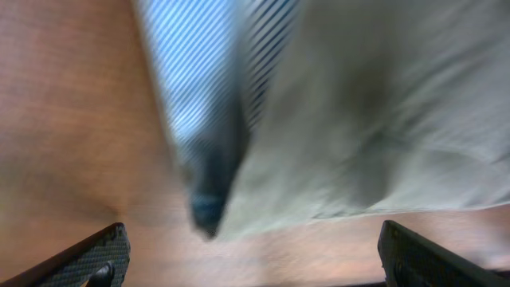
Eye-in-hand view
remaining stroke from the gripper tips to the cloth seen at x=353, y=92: 0.4 in
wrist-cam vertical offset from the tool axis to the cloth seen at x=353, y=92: up: 2.0 in
